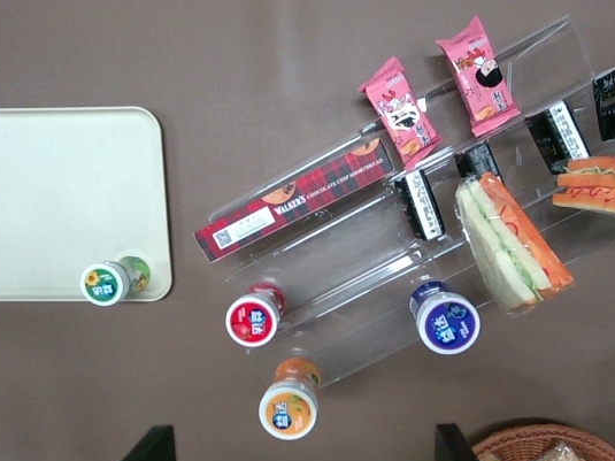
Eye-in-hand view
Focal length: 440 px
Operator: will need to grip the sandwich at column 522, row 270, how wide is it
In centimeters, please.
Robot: 6.2 centimeters.
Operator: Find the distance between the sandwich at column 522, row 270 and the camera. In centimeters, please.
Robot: 38.3 centimeters.
